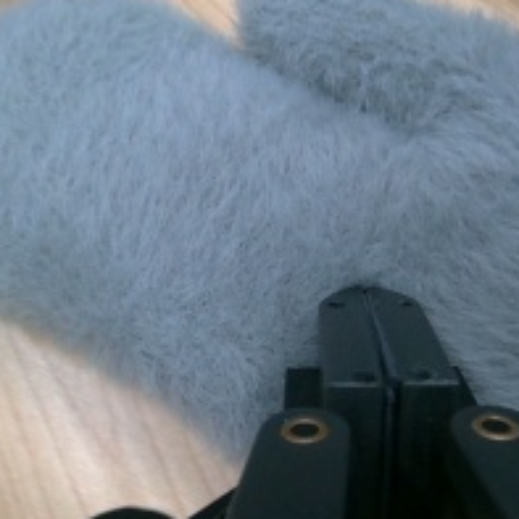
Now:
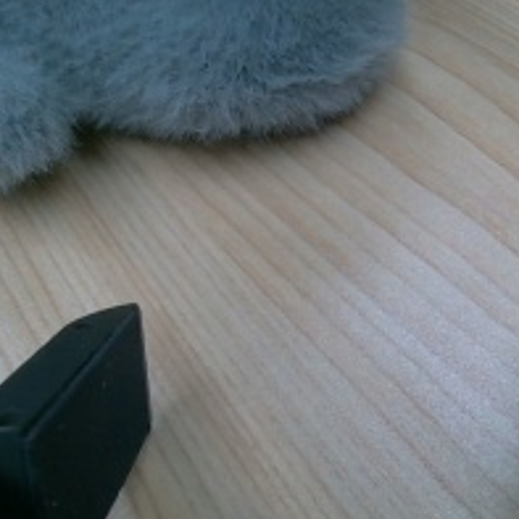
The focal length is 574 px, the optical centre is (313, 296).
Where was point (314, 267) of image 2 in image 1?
out of view
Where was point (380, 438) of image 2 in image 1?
out of view
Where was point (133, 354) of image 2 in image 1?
on the gripper
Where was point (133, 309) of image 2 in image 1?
on the gripper
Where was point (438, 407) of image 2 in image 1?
out of view
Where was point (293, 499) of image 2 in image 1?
out of view
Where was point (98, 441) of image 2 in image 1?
on the gripper
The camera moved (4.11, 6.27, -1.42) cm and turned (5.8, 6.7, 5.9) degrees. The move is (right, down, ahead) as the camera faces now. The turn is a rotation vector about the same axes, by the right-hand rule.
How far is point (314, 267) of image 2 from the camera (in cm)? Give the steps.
In image 1: out of view, so can't triangulate
Depth by eye ≈ 11.9 cm
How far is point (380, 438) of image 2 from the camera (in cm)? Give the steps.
In image 1: out of view, so can't triangulate
Depth by eye ≈ 10.2 cm
